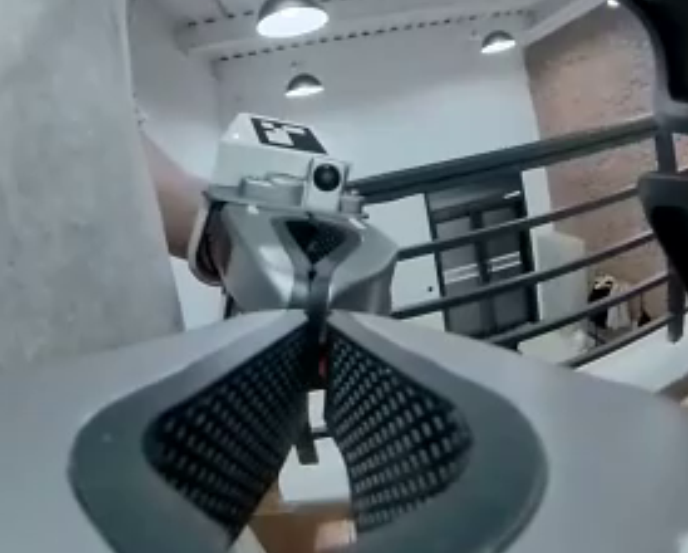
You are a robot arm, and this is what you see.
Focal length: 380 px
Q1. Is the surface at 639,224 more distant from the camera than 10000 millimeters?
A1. No

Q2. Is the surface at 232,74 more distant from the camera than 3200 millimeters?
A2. Yes

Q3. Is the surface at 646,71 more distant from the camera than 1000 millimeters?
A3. Yes

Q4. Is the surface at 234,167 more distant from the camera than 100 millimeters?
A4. Yes

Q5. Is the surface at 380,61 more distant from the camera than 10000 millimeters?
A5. No

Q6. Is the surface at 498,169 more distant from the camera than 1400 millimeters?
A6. No

